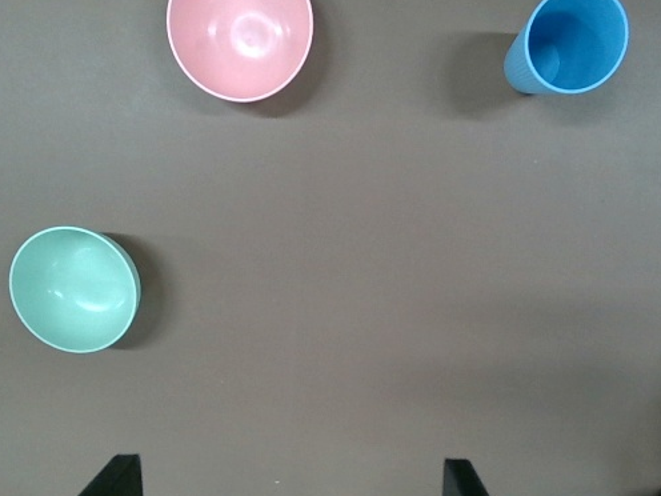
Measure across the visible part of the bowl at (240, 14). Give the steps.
True span ≈ 13.4 cm
Edge pixels: (168, 31), (312, 31)
Span in pixels = 312 - 168 = 144 px
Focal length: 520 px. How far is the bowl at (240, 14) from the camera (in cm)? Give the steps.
Depth = focal length * true span / span in pixels = 520 * 13.4 / 144 = 48.4 cm
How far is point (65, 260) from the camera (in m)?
0.563
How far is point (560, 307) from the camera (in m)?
0.568
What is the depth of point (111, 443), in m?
0.630
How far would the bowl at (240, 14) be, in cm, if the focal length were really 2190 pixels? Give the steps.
Depth = focal length * true span / span in pixels = 2190 * 13.4 / 144 = 203.8 cm
